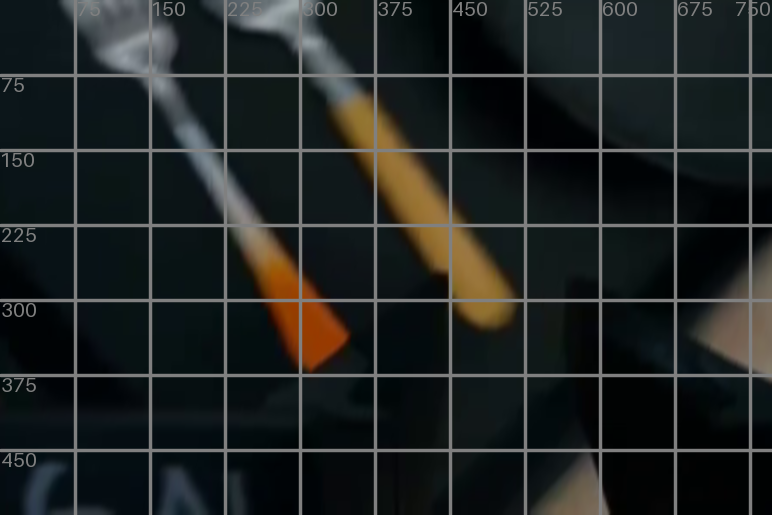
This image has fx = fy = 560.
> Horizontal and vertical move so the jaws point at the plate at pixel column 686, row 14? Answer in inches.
3 inches right, then 2 inches up
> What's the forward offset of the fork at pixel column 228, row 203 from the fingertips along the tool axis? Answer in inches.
approximately 3 inches
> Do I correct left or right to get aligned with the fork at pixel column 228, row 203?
left
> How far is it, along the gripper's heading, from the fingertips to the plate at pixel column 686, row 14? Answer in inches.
approximately 6 inches
